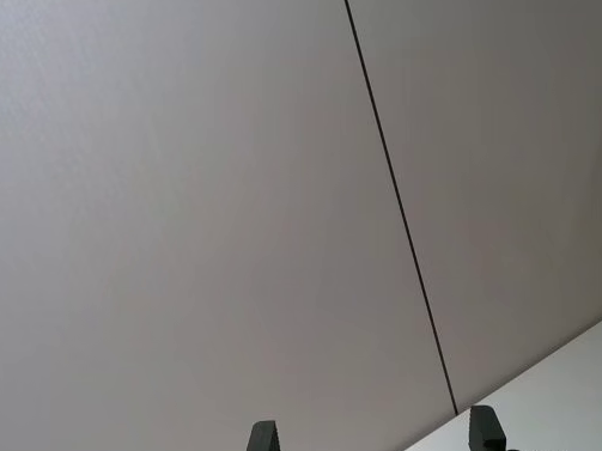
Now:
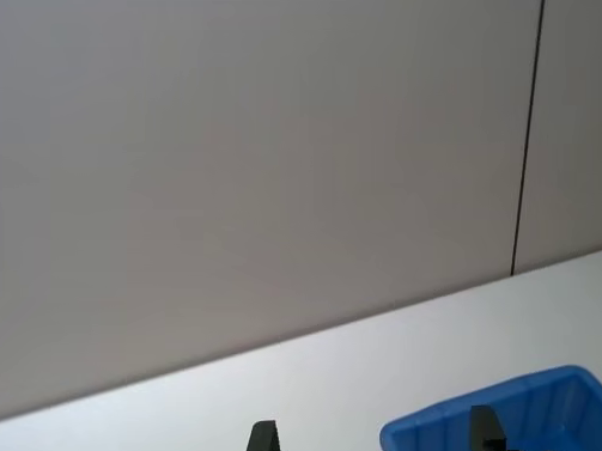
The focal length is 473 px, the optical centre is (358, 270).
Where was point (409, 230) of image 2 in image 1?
[343, 401]
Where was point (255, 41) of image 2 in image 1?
[156, 281]
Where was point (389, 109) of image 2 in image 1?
[291, 303]
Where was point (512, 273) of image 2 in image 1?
[457, 412]
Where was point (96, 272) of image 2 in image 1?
out of view
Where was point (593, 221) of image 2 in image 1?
[512, 342]
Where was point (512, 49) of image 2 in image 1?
[384, 227]
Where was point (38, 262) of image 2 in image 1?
out of view
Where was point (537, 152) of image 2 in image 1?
[438, 299]
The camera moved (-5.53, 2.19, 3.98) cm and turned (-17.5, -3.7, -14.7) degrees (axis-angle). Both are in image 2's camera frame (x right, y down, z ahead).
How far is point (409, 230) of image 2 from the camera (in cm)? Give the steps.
In image 1: (343, 401)
Lens distortion: small
Corrected for the turn = (343, 401) rotated by (17.5, 3.7, 14.7) degrees = (360, 251)
Disparity in x = 360 - 409 = -49 px
Pixels from centre = 360 - 358 = 2 px
Depth = (focal length * move right - pixels from centre * move ahead) / disparity = (473 * (-5.53) - 2 * 3.98) / (-49) = (-2615.69 - 7.96) / (-49) = -2623.65 / (-49) = 53.5 cm
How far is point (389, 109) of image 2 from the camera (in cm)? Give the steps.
In image 1: (291, 303)
Lens distortion: small
Corrected for the turn = (291, 303) rotated by (17.5, 3.7, 14.7) degrees = (333, 143)
Disparity in x = 333 - 389 = -56 px
Pixels from centre = 333 - 358 = -25 px
Depth = (focal length * move right - pixels from centre * move ahead) / disparity = (473 * (-5.53) - (-25) * 3.98) / (-56) = (-2615.69 - (-99.5)) / (-56) = -2516.19 / (-56) = 44.9 cm
